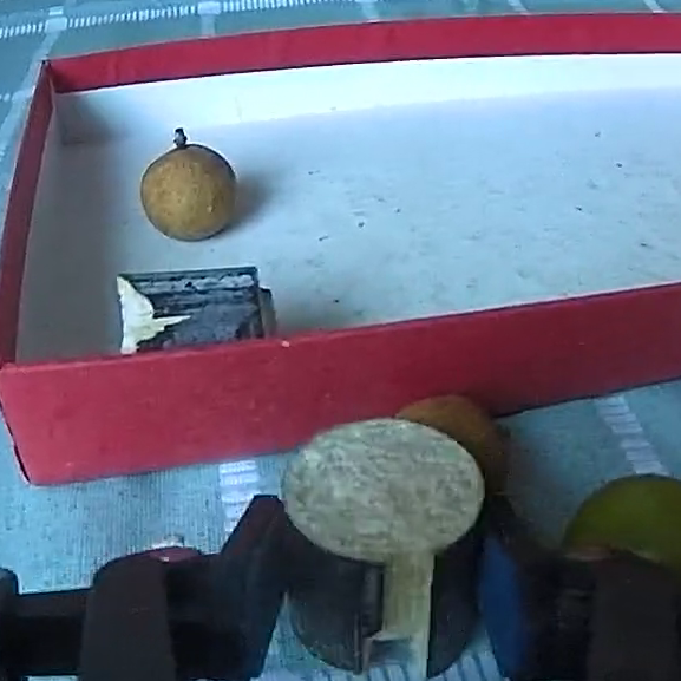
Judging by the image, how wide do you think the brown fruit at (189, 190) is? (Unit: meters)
It measures about 0.029 m.

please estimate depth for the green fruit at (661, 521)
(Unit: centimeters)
The camera is 14.0 cm from the green fruit at (661, 521).

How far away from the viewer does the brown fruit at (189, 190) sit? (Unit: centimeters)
Depth: 24.9 cm.

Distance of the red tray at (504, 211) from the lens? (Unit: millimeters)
Depth: 281 mm.

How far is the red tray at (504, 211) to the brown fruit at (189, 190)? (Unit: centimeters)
roughly 10.0 cm

